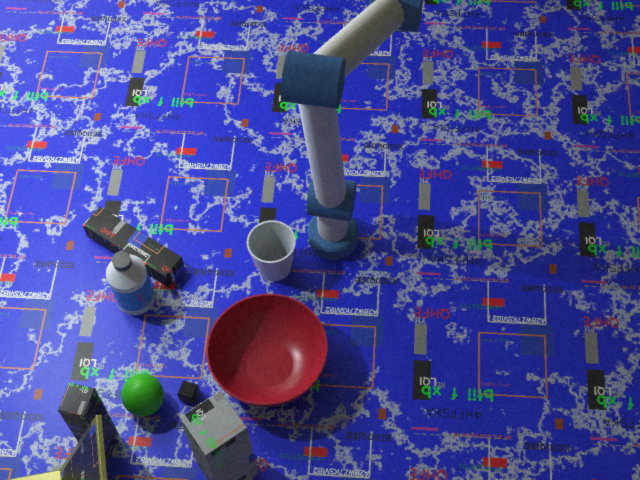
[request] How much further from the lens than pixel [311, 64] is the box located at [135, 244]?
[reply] approximately 50 centimeters
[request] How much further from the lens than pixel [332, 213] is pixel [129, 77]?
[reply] approximately 33 centimeters
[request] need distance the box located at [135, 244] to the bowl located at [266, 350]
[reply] approximately 29 centimeters
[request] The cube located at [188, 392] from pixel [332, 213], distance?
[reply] approximately 36 centimeters
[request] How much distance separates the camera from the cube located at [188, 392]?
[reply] approximately 173 centimeters
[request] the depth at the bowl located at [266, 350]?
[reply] approximately 179 centimeters
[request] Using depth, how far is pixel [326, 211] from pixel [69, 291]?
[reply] approximately 46 centimeters
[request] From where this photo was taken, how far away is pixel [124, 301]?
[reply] approximately 179 centimeters
